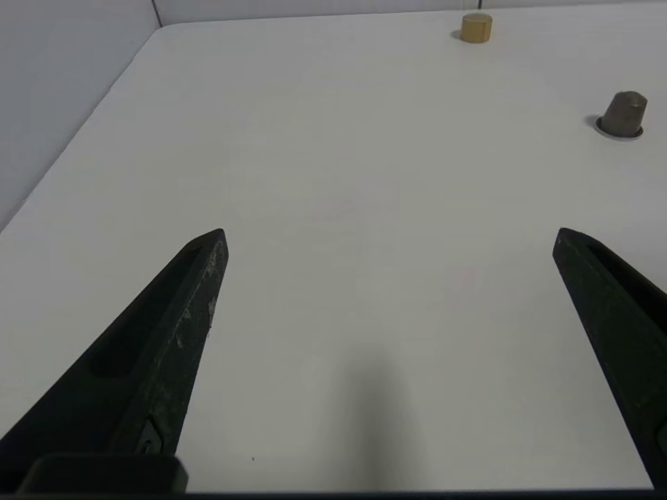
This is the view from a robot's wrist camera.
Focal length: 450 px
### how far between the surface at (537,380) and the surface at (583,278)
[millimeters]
133mm

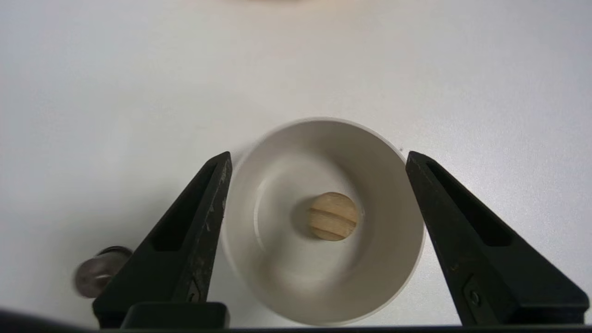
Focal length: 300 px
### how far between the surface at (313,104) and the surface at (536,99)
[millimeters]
193mm

